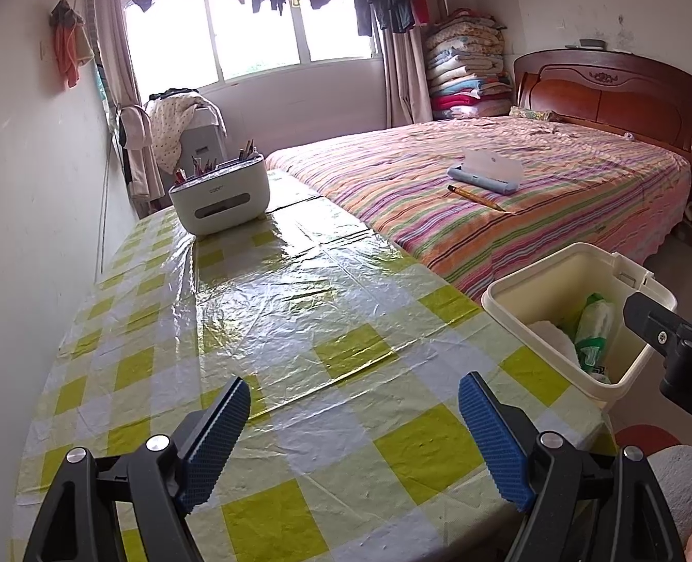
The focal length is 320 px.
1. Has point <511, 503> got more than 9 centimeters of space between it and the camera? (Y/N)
Y
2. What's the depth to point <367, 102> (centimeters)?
I'd say 268.9 centimeters.
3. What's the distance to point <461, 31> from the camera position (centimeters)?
Around 192.1 centimeters.
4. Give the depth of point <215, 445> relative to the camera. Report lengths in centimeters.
Somewhere near 8.2 centimeters.
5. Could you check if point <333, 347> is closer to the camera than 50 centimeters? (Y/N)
Y
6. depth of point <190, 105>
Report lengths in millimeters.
It's roughly 1730 millimeters from the lens.
